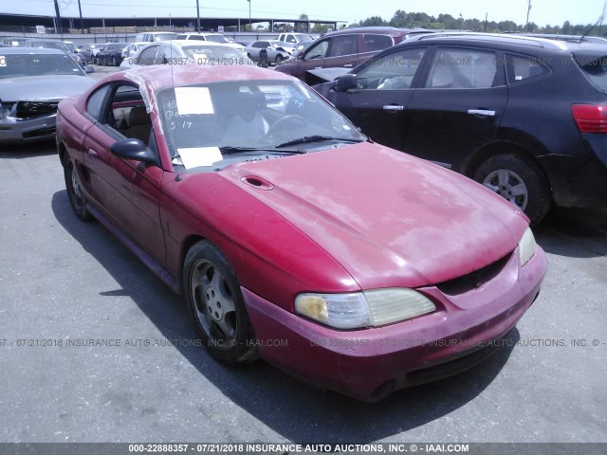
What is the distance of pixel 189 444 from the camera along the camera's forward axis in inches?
93.0

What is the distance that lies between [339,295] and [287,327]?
0.27 metres

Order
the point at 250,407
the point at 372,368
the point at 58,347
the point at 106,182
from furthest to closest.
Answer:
the point at 106,182 → the point at 58,347 → the point at 250,407 → the point at 372,368

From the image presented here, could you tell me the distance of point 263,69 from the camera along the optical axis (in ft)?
13.7

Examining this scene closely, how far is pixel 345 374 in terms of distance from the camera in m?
2.19

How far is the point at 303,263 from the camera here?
2.30m

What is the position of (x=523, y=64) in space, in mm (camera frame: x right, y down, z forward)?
(1971, -1460, 4707)

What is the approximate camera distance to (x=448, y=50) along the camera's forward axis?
5.28 meters

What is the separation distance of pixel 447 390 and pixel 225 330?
119cm

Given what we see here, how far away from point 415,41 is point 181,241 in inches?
153

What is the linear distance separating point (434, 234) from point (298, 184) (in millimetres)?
825

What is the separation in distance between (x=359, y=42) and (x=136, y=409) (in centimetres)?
1037

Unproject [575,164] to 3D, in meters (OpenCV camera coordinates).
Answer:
(2.21, -0.51, 4.27)

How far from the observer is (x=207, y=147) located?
3.30 meters

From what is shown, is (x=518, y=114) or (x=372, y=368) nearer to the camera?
(x=372, y=368)

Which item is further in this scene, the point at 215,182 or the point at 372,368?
the point at 215,182

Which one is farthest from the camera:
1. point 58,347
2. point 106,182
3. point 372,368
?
point 106,182

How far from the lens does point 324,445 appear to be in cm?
234

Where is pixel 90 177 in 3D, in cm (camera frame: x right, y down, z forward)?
(-179, -42, 440)

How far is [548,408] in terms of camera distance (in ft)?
8.43

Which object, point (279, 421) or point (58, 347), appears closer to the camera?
point (279, 421)

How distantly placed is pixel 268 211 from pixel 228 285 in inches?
16.9

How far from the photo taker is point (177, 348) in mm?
3057
